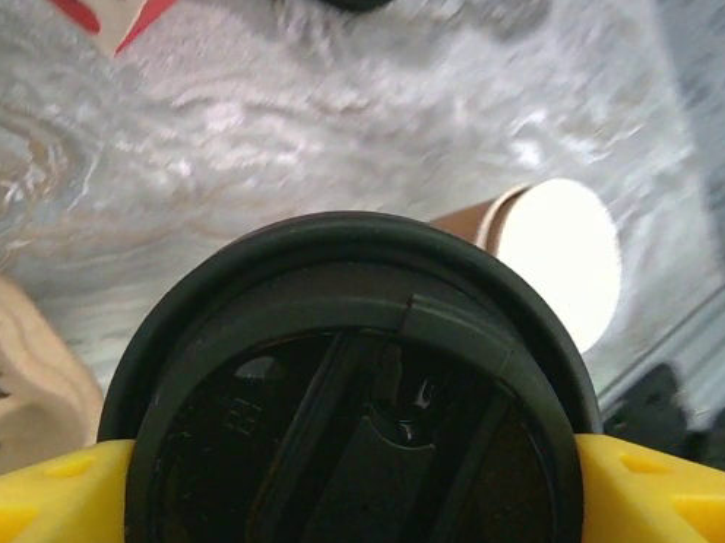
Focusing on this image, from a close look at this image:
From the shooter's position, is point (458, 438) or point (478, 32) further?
point (478, 32)

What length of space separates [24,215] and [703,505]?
0.268 meters

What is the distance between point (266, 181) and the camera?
12.38 inches

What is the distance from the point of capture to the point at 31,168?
25.1 centimetres

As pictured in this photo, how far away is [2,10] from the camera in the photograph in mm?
246

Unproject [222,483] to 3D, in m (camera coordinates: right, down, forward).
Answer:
(-0.021, 0.031, 0.085)

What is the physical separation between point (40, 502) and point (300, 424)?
34mm

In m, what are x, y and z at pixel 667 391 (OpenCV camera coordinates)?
(0.262, 0.104, 0.502)

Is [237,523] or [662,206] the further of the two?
[662,206]

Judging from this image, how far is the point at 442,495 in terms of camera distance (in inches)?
3.32

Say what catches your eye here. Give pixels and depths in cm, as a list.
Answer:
- loose black lid (358, 434): 8.2 cm

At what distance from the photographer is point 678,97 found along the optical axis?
0.551 meters

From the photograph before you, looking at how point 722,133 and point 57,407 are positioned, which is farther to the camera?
point 722,133

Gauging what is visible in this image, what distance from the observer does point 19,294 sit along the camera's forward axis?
0.650 ft

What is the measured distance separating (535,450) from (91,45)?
0.899 ft

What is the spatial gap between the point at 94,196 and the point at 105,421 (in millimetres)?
201

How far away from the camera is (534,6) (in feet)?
1.450

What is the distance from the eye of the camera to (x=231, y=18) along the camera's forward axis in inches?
12.04
